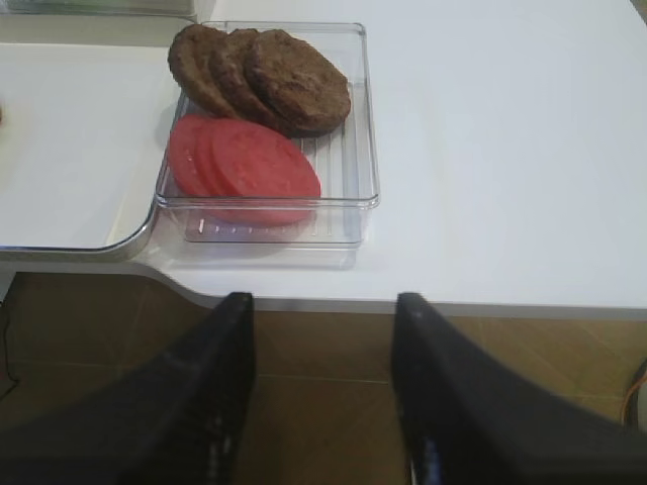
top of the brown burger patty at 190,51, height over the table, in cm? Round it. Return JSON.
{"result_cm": 7}

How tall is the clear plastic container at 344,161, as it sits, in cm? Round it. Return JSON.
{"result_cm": 5}

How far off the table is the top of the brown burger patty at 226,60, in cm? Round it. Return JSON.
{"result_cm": 6}

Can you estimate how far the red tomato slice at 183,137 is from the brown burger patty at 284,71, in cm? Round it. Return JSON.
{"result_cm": 10}

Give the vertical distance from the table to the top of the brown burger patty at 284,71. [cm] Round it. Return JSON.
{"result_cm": 6}

